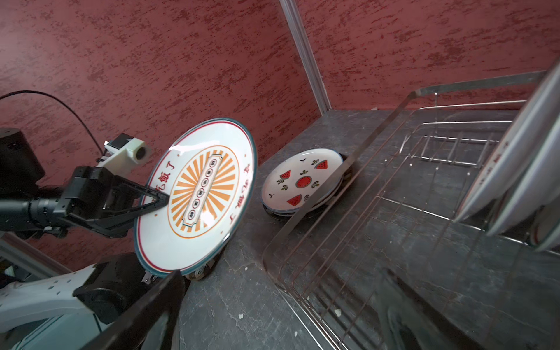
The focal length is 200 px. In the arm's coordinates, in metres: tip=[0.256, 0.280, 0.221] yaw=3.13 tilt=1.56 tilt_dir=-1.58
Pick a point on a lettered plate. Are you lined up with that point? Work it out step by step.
Lettered plate: pixel (205, 169)
Where the gripper would land if lowered straight down: below the image
Gap right in the image: about -0.103 m
Gap up in the image: about 0.186 m
Image right, in the arm's axes = (cos(yaw), sin(yaw)) = (cos(3.13), sin(3.13)) = (-1.000, 0.012)
Image up, in the arm's axes = (-sin(yaw), cos(yaw)) = (-0.012, -1.000)
Move = gap right * image right + gap up * image up = -0.103 * (-1.000, 0.012) + 0.186 * (-0.012, -1.000) = (0.101, -0.187) m
Target = tip + move = (0.256, 0.280) + (0.101, -0.187) = (0.357, 0.093) m
Distance to move = sqrt(0.101^2 + (-0.187)^2) = 0.213 m
Lined up (within 0.02 m)? 0.213 >= 0.02, so no
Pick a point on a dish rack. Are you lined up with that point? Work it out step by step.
Dish rack: pixel (491, 283)
Where the gripper would land if lowered straight down: below the image
Gap right in the image: about 0.158 m
Gap up in the image: about 0.071 m
Image right, in the arm's axes = (cos(yaw), sin(yaw)) = (cos(3.13), sin(3.13)) = (-1.000, 0.012)
Image up, in the arm's axes = (-sin(yaw), cos(yaw)) = (-0.012, -1.000)
Move = gap right * image right + gap up * image up = 0.158 * (-1.000, 0.012) + 0.071 * (-0.012, -1.000) = (-0.159, -0.069) m
Target = tip + move = (0.256, 0.280) + (-0.159, -0.069) = (0.097, 0.211) m
Distance to move = sqrt((-0.159)^2 + (-0.069)^2) = 0.173 m
Lined up (within 0.02 m)? 0.173 >= 0.02, so no
